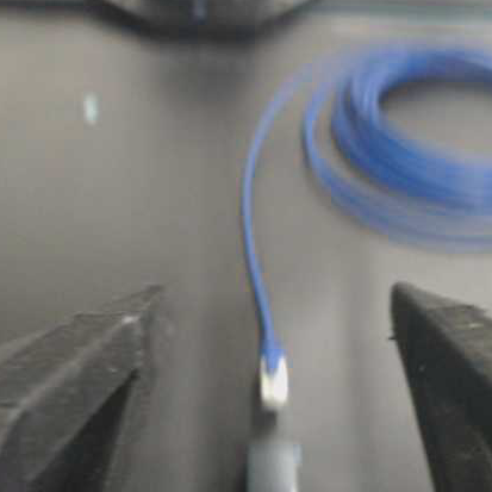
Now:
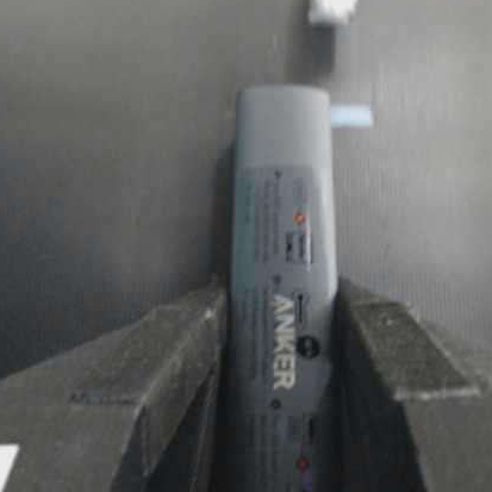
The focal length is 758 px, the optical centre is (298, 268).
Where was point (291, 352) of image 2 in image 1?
out of view
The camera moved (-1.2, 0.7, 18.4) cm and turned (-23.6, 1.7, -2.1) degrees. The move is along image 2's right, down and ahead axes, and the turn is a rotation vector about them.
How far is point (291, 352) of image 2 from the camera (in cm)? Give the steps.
Same point in image 1: out of view, so can't triangulate
Depth by eye ≈ 13.9 cm
